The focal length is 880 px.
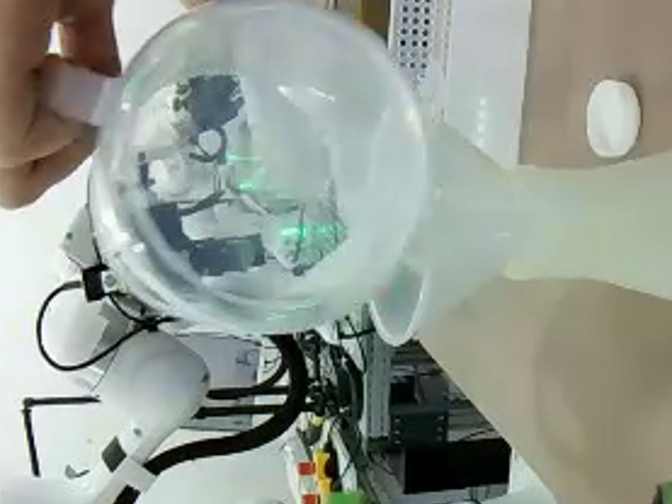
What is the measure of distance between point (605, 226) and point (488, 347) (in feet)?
1.680

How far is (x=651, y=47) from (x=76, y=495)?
2.358 feet

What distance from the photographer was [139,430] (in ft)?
2.873

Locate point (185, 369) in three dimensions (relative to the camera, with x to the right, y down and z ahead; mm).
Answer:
(-155, 117, 881)

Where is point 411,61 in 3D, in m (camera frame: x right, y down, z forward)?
(0.076, -0.203, 0.921)

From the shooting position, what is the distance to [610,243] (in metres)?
0.345

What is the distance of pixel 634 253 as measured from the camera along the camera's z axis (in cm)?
34.7

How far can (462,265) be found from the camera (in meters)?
0.327

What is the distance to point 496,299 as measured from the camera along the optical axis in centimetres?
82.3

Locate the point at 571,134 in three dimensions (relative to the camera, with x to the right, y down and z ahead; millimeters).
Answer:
(182, -94, 669)

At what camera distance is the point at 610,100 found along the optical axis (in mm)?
589

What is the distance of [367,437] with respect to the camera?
6.795ft

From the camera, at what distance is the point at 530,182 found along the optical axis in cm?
34.1

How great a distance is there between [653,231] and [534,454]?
437 millimetres

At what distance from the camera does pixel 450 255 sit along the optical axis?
0.321 metres
